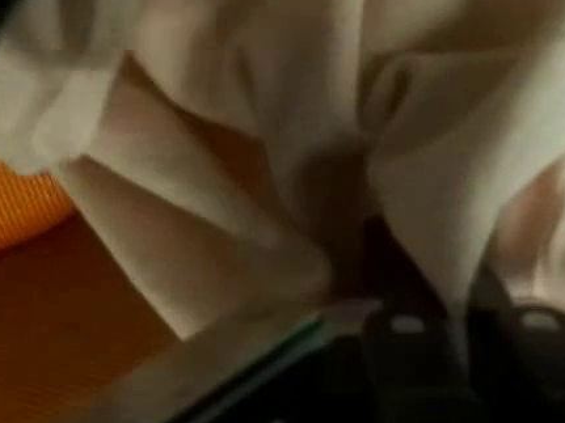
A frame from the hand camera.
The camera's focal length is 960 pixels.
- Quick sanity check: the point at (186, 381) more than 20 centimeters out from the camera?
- No
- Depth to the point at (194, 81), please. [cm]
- 17.1 centimeters
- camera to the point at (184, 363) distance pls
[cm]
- 11.5 centimeters
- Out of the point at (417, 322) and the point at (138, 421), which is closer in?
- The point at (138, 421)
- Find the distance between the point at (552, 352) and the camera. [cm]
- 12.2 centimeters
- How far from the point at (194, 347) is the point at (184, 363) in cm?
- 0.4 centimeters
